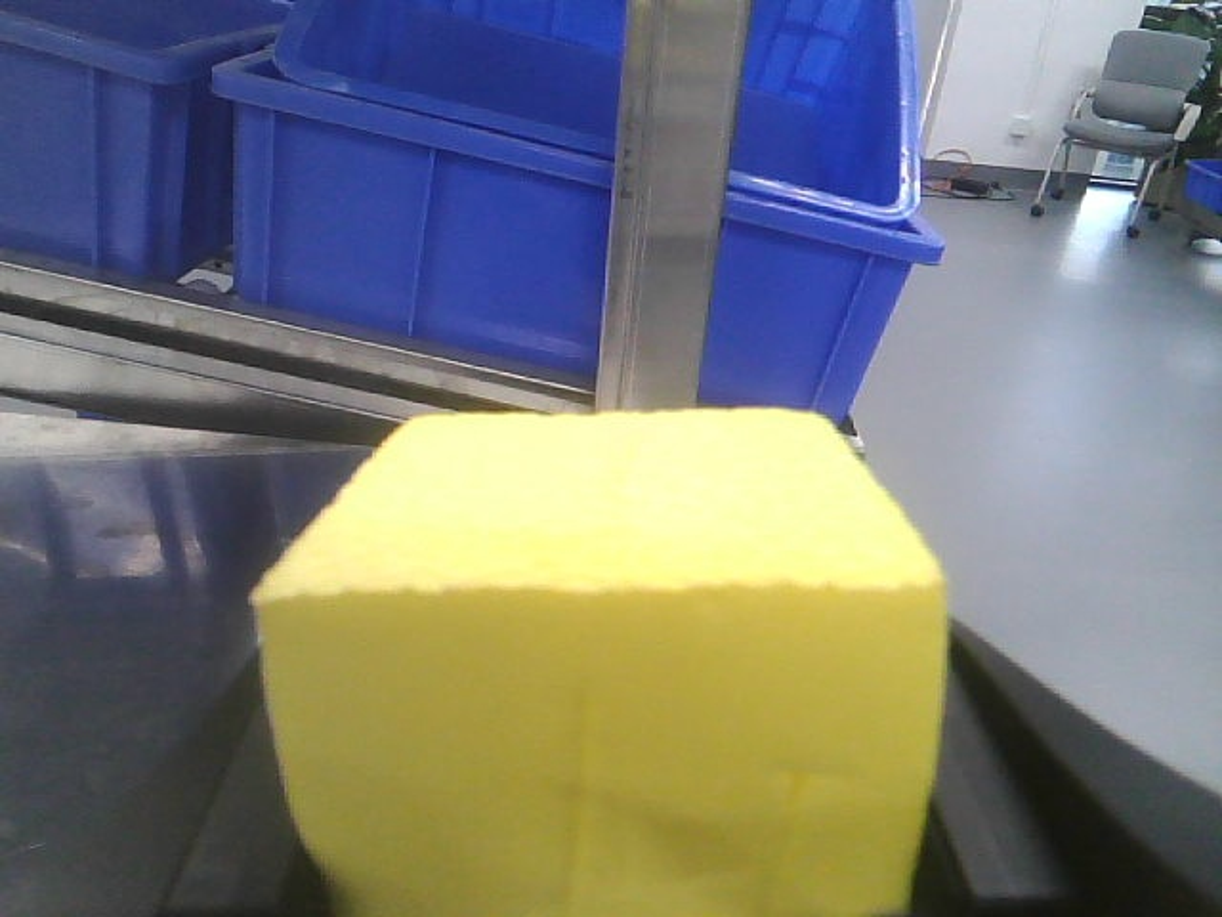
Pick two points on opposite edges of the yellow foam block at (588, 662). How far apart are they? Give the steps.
True size ~ 5.4 cm
Opposite edges: (262, 662), (946, 662)
Size in pixels = 946 - 262 = 684 px
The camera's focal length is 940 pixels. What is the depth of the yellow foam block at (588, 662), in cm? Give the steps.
Distance = focal length * true size / size in pixels = 940 * 5.4 / 684 = 7.4 cm
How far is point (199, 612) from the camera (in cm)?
44.8
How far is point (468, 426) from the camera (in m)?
0.104
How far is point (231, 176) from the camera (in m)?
0.656
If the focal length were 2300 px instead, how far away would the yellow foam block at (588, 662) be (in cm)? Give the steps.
Distance = focal length * true size / size in pixels = 2300 * 5.4 / 684 = 18.2 cm
